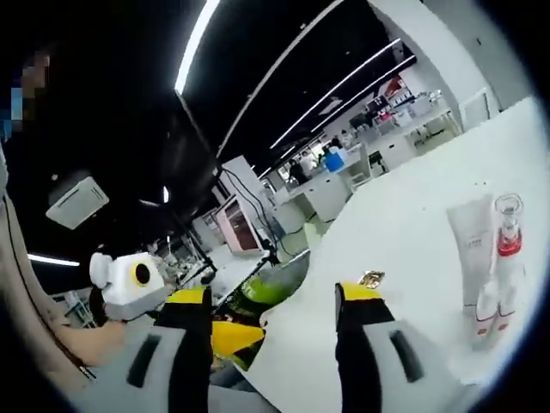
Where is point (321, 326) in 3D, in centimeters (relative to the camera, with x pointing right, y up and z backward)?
(10.8, -26.6, -32.6)

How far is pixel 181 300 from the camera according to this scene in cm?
8.3

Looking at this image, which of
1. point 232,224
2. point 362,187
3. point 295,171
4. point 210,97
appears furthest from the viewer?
point 295,171

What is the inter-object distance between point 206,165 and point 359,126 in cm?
509.9

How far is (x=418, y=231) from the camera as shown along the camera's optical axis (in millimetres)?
359

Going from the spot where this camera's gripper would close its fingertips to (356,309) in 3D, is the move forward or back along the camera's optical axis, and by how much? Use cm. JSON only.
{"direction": "back", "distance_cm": 5.3}

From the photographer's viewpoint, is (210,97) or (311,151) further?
(311,151)

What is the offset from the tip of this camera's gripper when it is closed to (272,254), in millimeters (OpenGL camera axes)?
(-12, -122, -530)

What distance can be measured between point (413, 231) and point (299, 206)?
11.381ft

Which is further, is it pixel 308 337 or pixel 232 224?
pixel 232 224

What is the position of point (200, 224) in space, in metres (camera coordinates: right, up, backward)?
(-2.149, -0.546, -5.054)

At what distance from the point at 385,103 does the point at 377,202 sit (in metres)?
4.458

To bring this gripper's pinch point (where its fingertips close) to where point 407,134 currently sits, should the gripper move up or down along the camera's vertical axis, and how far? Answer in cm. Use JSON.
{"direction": "up", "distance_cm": 91.5}

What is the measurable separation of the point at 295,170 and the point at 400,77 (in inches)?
173.16

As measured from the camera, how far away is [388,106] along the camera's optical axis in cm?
337.2

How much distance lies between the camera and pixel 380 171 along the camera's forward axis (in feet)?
9.276

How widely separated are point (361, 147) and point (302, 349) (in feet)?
7.534

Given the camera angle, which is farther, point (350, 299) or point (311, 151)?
point (311, 151)

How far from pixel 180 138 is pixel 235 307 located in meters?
0.604

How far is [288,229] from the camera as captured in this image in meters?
3.833

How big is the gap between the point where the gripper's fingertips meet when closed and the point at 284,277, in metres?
0.009

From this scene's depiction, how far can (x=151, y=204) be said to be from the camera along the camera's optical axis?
4.594ft

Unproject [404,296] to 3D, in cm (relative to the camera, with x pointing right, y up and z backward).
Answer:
(24.8, -17.0, -24.3)

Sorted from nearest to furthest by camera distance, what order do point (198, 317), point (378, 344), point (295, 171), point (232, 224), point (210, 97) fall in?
point (378, 344) → point (198, 317) → point (232, 224) → point (210, 97) → point (295, 171)

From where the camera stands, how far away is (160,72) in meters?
1.256

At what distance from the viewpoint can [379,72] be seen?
357.8cm

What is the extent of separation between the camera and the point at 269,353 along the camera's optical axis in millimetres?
327
